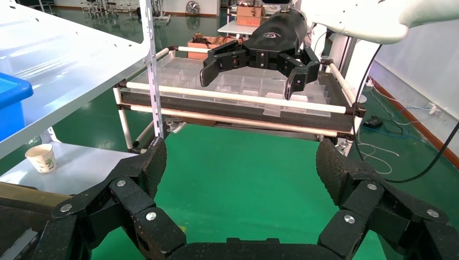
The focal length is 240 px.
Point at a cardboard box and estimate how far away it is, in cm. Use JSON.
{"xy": [250, 14], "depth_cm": 353.0}
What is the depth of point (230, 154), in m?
0.74
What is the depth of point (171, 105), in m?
1.09
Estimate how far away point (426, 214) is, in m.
0.09
